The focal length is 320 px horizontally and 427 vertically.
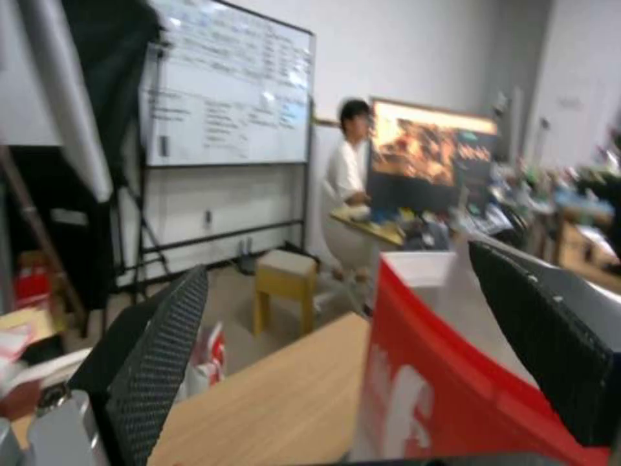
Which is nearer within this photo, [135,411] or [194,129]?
[135,411]

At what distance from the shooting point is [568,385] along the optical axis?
7.5 centimetres

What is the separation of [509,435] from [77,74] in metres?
1.031

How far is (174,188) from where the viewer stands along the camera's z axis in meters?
2.412

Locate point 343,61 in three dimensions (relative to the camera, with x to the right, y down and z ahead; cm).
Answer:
(35.3, -128.2, 308.3)

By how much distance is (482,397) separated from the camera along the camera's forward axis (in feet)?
0.667

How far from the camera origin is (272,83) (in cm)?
256.9

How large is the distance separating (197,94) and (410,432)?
7.488 feet

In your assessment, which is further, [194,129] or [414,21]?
[414,21]

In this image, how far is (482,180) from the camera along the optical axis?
56.08 inches

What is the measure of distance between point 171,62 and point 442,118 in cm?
167.9

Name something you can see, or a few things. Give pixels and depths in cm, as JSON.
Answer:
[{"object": "whiteboard", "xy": [226, 90], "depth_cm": 232.0}]

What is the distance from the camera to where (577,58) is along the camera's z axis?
4.124 meters

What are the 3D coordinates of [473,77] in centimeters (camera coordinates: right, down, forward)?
(259.3, -185.8, 487.0)

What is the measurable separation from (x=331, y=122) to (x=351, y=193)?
104.4 centimetres

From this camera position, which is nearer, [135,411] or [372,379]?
[135,411]

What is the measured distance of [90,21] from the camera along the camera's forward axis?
82.6 centimetres

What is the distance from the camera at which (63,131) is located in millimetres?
790
